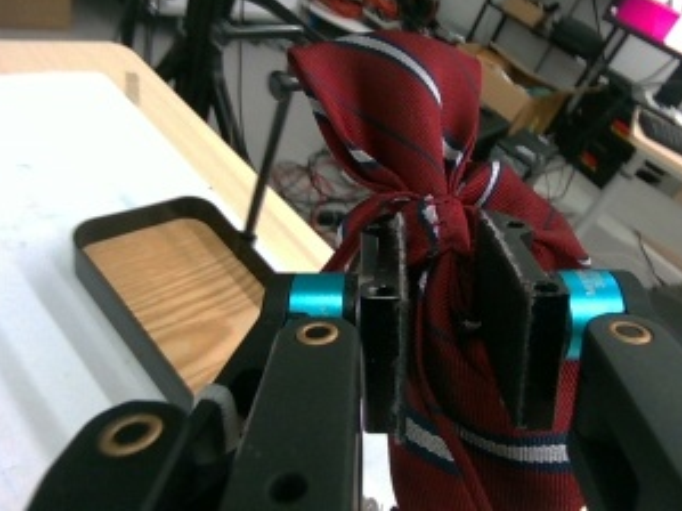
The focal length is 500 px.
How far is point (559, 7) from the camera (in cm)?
294.7
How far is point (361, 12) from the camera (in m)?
2.714
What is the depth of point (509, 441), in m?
0.093
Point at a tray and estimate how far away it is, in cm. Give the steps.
Location: (174, 274)
Edges: (117, 329), (240, 237)
Apparent size = sqrt((240 - 117)^2 + (329 - 237)^2) = 154 px
Physical size: about 10.4 cm
Distance = focal length * physical size / apparent size = 500 * 10.4 / 154 = 33.8 cm
